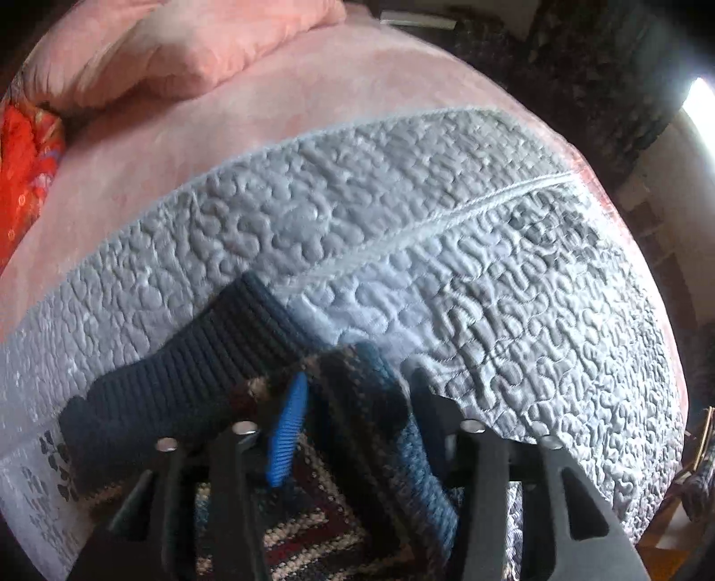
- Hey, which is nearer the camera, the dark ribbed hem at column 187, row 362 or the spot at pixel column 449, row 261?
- The dark ribbed hem at column 187, row 362.
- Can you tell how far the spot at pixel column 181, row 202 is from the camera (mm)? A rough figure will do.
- About 217 mm.
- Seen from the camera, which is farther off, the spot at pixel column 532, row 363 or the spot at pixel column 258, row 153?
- The spot at pixel column 258, row 153.
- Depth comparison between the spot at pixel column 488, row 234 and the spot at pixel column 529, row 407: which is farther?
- The spot at pixel column 488, row 234.
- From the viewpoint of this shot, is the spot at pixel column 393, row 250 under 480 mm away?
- Yes.
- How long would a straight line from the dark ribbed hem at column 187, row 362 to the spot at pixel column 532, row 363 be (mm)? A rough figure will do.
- About 268 mm.
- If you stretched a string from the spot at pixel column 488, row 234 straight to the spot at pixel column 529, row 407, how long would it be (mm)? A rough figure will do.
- About 159 mm.
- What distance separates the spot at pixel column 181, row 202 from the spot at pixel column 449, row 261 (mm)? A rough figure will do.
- About 258 mm.
